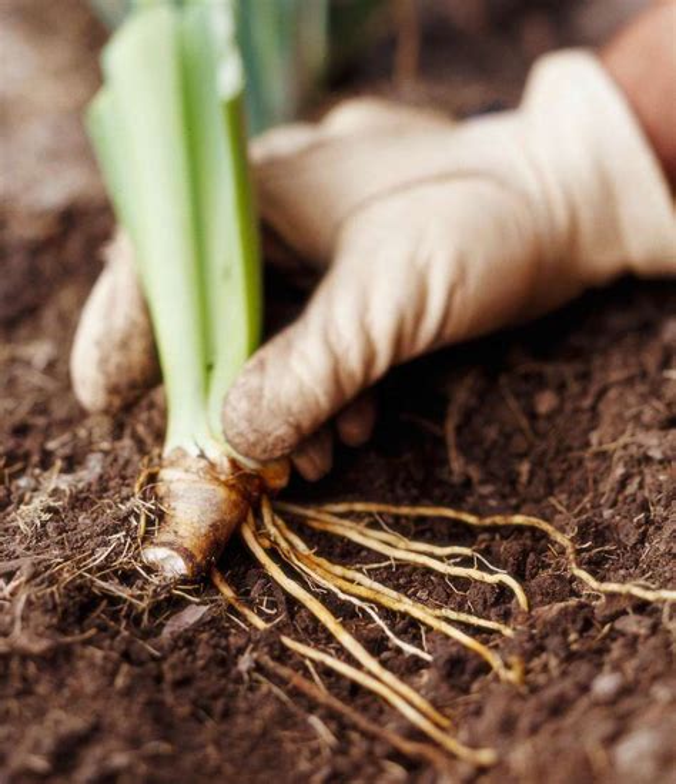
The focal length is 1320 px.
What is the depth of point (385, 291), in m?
0.373
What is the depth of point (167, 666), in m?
0.308
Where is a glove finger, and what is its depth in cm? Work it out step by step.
Position in the image: (323, 352)
Opposite edges: (237, 449), (408, 247)
Size in pixels = √((408 − 237)² + (449 − 247)²) = 265 px
Physical size ≈ 7.3 cm
Depth = focal length × physical size / size in pixels = 1320 × 7.3 / 265 = 36.4 cm
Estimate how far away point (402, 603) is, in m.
0.329
